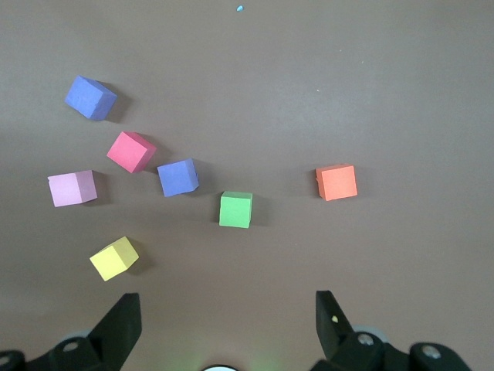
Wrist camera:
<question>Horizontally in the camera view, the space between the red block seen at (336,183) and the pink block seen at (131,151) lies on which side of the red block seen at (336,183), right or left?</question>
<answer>left</answer>
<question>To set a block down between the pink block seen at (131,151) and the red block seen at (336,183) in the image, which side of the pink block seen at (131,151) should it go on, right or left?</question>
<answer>right</answer>
